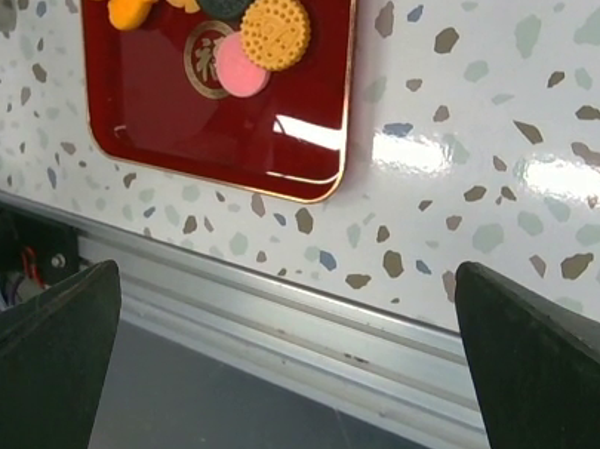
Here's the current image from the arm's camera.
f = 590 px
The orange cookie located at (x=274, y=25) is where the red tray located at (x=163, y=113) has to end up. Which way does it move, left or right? right
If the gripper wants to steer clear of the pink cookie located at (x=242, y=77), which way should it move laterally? right
